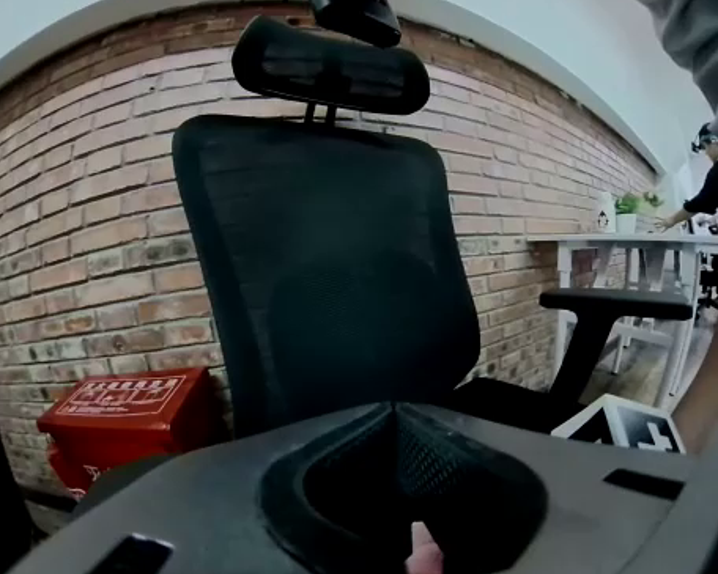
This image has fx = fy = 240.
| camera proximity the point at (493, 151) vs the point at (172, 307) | The point at (172, 307). |
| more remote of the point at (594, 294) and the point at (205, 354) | The point at (205, 354). |
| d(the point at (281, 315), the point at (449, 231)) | 15 inches. |
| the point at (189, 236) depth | 18 inches. |
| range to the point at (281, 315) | 14 inches. |
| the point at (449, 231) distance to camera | 19 inches. |
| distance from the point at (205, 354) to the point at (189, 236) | 10 inches. |
